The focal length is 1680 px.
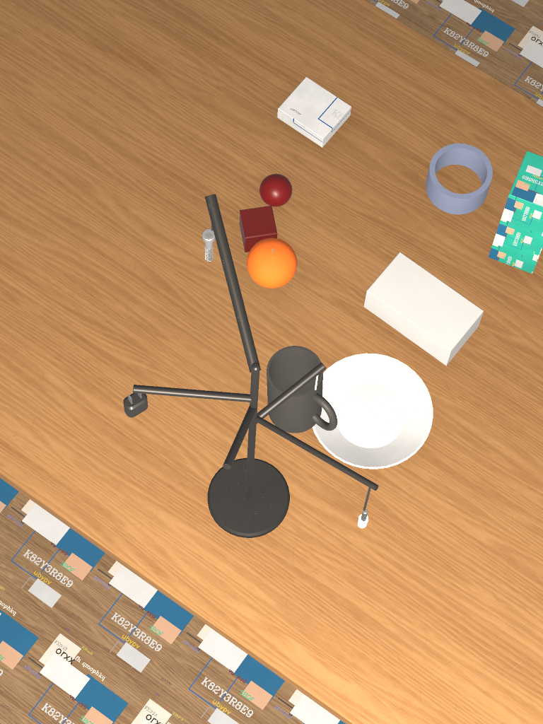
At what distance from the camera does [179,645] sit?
3.049 metres

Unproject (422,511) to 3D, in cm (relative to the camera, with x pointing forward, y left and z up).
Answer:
(228.8, -20.5, -20.3)

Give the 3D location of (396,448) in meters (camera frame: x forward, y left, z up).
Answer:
(2.312, -0.172, -0.119)

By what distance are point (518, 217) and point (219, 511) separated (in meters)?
0.574

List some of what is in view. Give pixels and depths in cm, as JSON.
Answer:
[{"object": "box", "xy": [314, 112], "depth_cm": 249.8}]

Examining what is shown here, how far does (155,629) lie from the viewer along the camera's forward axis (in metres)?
3.059

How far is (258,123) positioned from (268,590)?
2.359 ft

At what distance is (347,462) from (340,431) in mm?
56

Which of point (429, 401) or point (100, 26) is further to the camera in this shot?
point (100, 26)

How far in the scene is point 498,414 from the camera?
2347mm

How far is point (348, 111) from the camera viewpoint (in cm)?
250.5

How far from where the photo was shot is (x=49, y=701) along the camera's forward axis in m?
3.002

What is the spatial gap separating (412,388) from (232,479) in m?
0.284

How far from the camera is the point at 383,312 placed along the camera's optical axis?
2376 mm

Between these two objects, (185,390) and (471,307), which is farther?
(471,307)

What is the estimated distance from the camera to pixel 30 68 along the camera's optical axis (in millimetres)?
2545

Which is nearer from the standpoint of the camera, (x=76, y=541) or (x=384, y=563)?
(x=384, y=563)

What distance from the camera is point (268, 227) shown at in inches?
94.43
